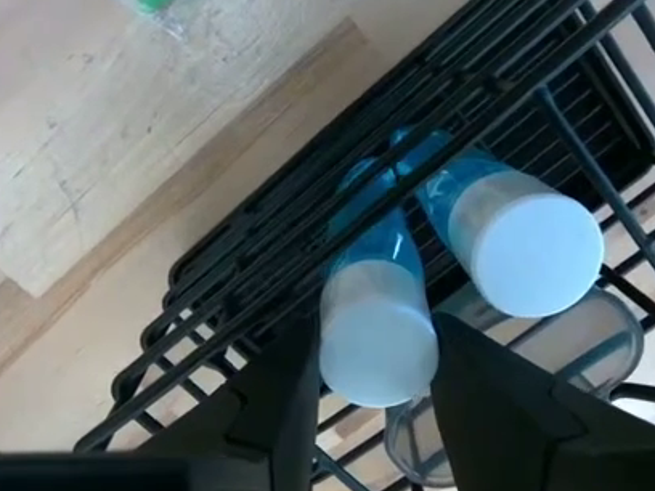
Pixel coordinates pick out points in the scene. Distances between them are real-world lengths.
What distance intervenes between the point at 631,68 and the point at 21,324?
0.793ft

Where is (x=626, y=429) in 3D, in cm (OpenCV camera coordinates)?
(3.6, 2.2, 6.1)

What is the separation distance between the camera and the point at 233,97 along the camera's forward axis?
6.91 inches

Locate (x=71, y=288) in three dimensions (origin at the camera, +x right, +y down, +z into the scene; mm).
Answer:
(-98, 16, 199)

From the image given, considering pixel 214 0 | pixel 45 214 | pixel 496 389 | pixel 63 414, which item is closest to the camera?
pixel 496 389

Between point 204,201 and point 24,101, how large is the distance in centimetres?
6.7

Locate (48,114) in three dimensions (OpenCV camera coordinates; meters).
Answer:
(-0.093, -0.044, 0.176)

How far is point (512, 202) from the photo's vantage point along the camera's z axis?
0.09m

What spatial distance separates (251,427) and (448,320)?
5.1 centimetres

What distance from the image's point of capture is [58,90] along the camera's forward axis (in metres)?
0.17

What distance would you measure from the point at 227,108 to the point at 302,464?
0.13 meters

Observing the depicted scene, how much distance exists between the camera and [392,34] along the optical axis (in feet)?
0.56

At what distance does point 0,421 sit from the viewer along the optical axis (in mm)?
220

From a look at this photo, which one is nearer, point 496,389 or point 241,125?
point 496,389

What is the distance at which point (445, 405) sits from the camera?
9.2 cm

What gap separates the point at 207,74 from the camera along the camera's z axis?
0.566ft

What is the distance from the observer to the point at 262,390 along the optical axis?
0.234ft

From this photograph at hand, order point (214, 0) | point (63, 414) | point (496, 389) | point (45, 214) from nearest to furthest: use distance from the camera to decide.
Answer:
point (496, 389)
point (214, 0)
point (45, 214)
point (63, 414)

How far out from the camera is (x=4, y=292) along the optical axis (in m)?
0.20

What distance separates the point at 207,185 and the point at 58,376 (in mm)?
105

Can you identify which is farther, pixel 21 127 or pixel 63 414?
pixel 63 414

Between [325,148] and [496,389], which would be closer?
[496,389]

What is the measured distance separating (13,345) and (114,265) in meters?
0.06
